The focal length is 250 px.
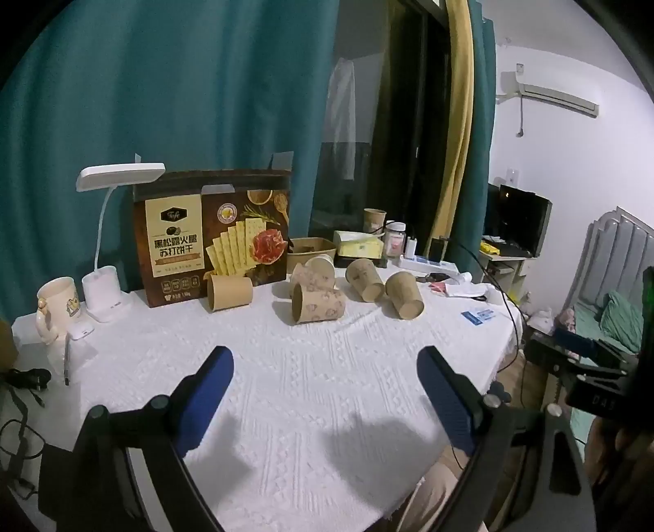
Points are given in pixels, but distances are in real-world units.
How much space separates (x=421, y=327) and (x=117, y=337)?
0.574 meters

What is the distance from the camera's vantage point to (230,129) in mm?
502

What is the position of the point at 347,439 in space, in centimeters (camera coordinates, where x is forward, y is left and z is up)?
(24.6, -2.7, -18.3)

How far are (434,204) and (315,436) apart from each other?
46.03 inches

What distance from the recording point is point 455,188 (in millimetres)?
1032

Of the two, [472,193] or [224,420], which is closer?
[224,420]

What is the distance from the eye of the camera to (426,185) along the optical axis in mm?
1149

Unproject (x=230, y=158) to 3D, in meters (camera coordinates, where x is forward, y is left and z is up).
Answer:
(0.544, 0.232, 0.302)

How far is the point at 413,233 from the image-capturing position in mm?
1281

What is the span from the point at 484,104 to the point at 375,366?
131.1cm

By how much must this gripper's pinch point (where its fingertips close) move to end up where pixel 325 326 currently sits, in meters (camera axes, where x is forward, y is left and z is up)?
(0.318, -0.004, -0.050)

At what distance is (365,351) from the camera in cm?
39.5

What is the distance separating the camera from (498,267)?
48.57 inches

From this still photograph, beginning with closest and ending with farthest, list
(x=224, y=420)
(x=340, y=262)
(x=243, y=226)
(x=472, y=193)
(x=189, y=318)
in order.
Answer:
(x=224, y=420), (x=189, y=318), (x=243, y=226), (x=340, y=262), (x=472, y=193)

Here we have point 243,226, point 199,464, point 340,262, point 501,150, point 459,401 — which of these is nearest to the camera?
point 459,401

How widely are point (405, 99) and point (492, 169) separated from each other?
121.0 centimetres

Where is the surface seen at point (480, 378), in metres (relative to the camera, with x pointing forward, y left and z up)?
(0.338, -0.262, -0.165)

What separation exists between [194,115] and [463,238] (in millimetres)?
1208

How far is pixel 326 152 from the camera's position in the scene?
144.9 centimetres

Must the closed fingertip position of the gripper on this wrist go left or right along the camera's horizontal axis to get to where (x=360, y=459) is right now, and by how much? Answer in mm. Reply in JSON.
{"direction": "right", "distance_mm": 40}

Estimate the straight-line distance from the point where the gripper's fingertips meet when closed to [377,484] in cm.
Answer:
19.5

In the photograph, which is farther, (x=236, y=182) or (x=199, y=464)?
(x=236, y=182)

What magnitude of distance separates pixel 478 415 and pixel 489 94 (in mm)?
1711

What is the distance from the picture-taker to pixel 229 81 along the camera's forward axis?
42.5 centimetres

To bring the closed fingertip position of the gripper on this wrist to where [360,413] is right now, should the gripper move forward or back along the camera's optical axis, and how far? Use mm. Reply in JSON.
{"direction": "forward", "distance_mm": 151}

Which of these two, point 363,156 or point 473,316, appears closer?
point 473,316

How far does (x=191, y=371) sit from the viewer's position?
0.306m
